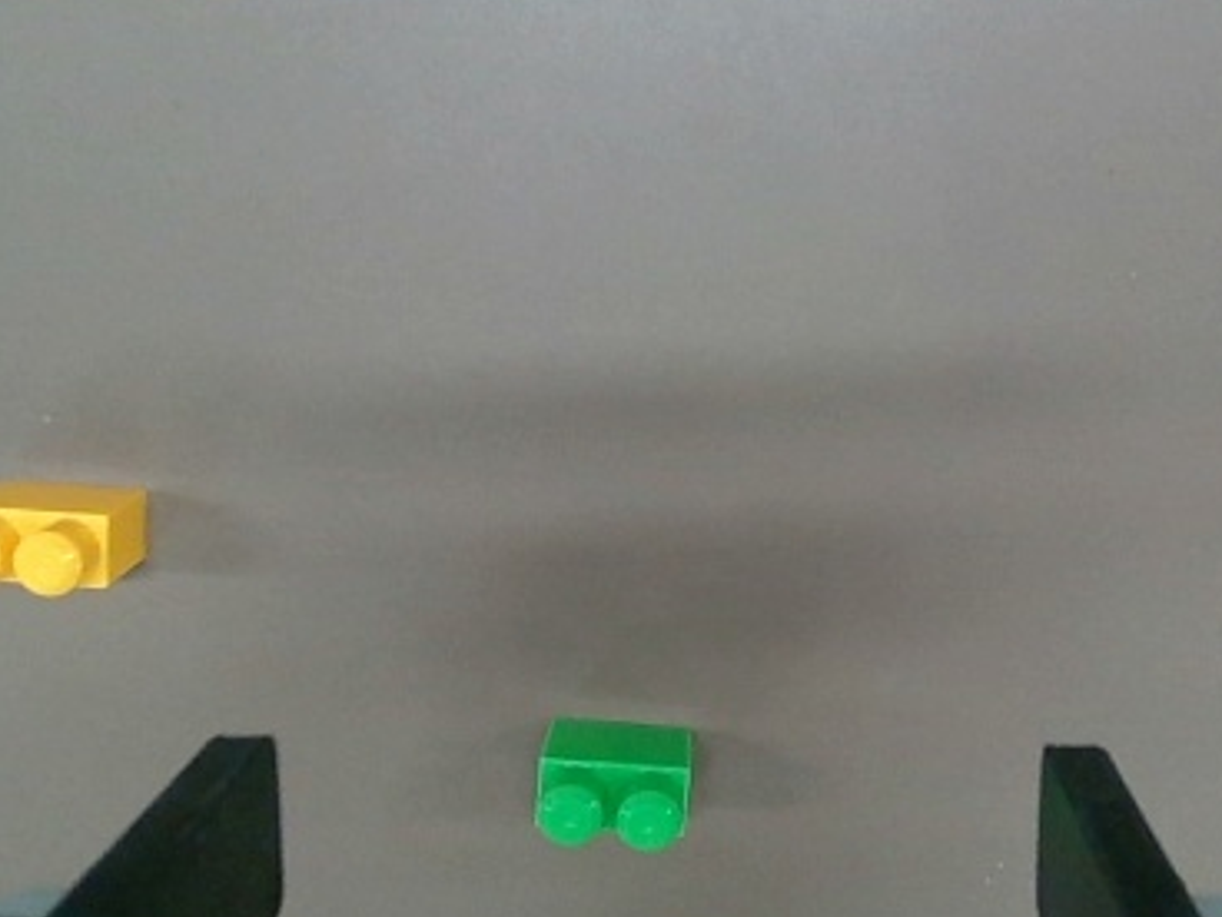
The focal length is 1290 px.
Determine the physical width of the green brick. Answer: 2.5 inches
